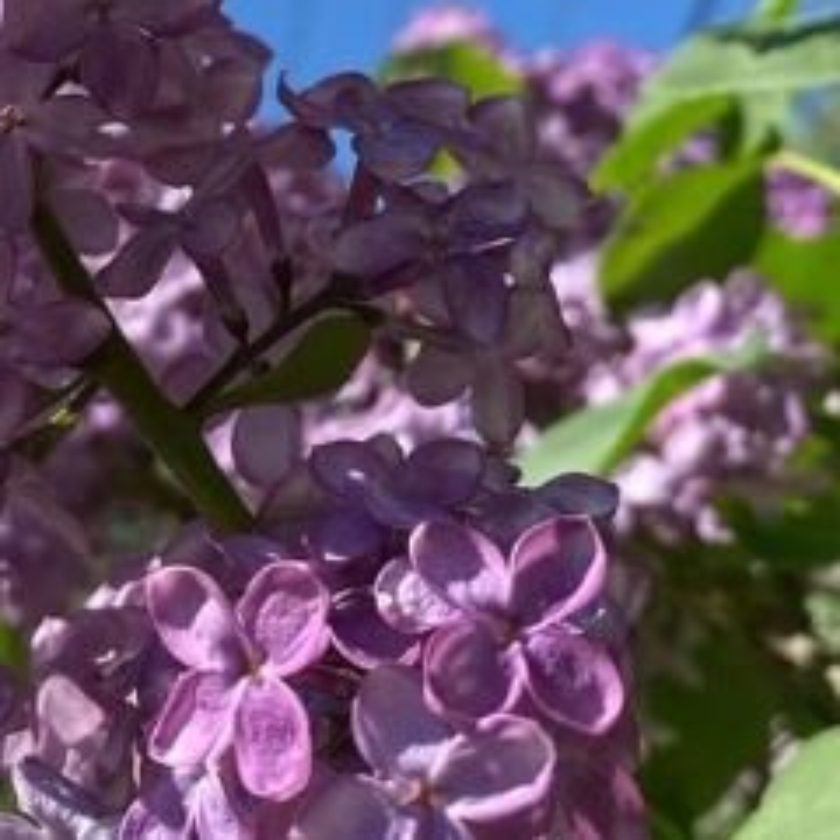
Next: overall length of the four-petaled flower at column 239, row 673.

The physical length of the four-petaled flower at column 239, row 673 comes to roughly 18 mm.

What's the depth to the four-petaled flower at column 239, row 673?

The four-petaled flower at column 239, row 673 has a depth from the camera of 359 mm.

